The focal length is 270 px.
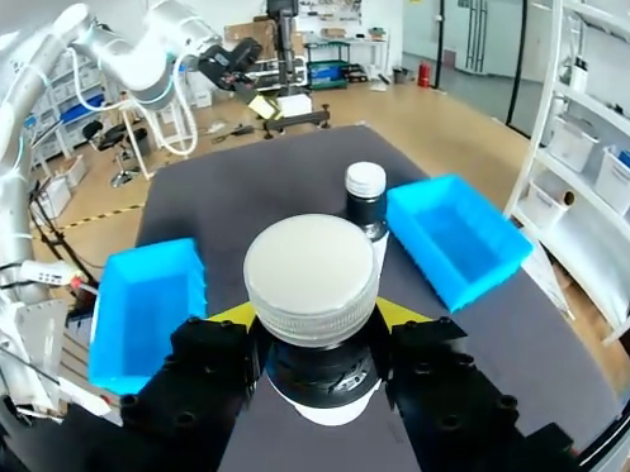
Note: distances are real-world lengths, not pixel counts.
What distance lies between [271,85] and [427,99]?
2217mm

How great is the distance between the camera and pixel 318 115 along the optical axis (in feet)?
8.055

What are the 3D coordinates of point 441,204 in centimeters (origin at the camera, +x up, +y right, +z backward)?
(6.1, 26.1, -50.7)

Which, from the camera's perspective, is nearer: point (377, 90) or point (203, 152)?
point (203, 152)

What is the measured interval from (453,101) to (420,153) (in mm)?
1917

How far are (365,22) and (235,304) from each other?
513.2cm

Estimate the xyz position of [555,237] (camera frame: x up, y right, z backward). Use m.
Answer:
(-0.062, 1.423, -1.119)

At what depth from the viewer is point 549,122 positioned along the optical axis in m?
1.790

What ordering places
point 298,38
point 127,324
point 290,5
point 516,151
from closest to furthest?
point 127,324 → point 290,5 → point 516,151 → point 298,38

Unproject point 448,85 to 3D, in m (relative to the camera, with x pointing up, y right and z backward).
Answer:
(2.407, 2.154, -3.451)

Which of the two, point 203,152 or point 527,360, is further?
point 203,152

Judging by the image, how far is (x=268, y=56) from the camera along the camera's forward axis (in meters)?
3.002

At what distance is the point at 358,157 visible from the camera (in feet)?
2.209

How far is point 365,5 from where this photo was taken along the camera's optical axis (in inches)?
132.04

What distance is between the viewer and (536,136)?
101.1 centimetres

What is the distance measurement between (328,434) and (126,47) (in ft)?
2.354

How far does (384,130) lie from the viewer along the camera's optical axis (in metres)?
2.496

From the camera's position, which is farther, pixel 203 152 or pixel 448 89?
pixel 448 89

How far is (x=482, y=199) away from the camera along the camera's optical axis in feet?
1.373

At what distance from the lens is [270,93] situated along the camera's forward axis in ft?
10.497

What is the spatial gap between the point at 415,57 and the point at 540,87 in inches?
105.17

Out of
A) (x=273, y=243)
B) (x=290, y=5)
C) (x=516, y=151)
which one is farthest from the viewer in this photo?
(x=516, y=151)

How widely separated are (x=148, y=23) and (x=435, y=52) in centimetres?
465.4
